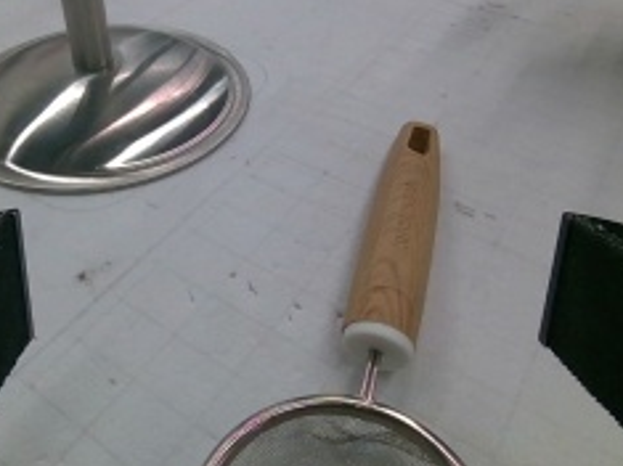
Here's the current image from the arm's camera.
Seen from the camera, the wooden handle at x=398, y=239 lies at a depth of 0.194 m.
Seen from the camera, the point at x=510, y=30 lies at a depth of 0.355 m.
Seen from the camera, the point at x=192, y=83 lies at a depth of 0.279 m.
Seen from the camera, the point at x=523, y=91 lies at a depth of 0.306 m.
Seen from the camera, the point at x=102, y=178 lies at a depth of 0.226 m.
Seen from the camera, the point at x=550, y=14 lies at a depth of 0.377 m.
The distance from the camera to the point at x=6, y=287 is 0.079 m.
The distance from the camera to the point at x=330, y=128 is 0.269 m.
